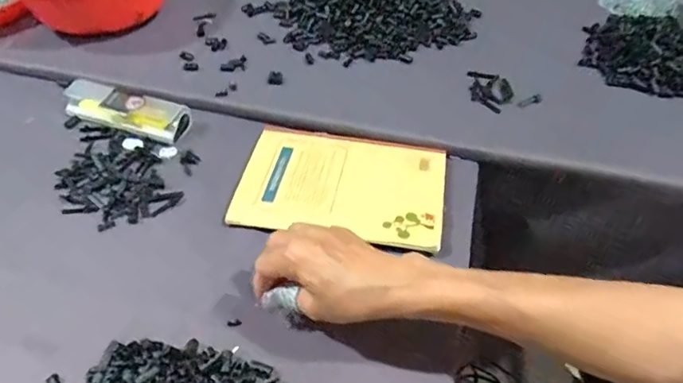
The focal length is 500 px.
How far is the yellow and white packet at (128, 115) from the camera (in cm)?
59.7
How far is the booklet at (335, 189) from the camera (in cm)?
52.4
